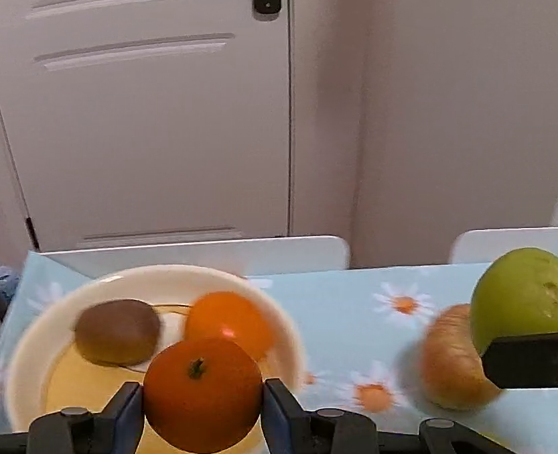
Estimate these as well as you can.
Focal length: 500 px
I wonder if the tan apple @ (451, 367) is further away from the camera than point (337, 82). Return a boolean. False
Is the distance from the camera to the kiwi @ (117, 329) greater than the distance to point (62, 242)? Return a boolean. False
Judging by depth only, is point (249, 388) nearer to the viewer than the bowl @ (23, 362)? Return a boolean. True
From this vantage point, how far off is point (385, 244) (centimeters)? About 122.3 centimeters from the camera.
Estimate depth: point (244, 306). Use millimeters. 330 millimeters.
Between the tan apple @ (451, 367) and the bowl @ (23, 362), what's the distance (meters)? About 0.286 meters, straight-line.
